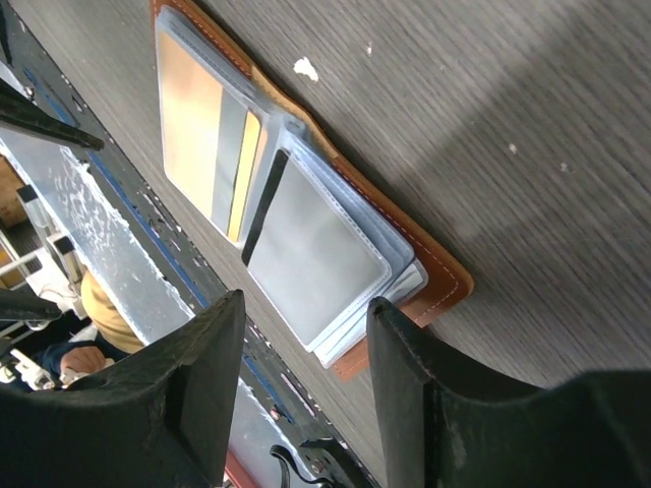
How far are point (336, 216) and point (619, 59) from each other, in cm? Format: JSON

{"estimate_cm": 8.2}

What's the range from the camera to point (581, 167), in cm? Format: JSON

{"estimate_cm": 9.3}

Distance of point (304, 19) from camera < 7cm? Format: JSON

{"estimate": false}

